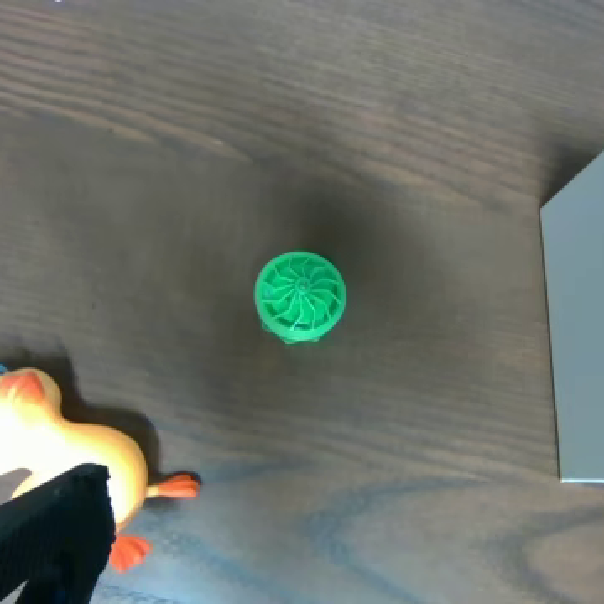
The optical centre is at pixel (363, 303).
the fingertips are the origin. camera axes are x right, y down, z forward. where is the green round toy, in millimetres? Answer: [-36, -45, 211]
